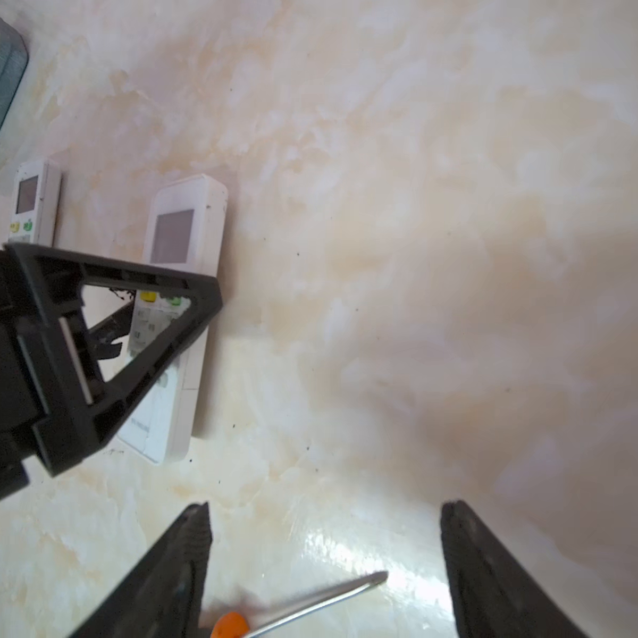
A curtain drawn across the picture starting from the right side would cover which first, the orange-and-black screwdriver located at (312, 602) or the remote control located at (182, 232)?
the orange-and-black screwdriver

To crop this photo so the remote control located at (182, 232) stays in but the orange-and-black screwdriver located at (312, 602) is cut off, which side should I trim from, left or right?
right

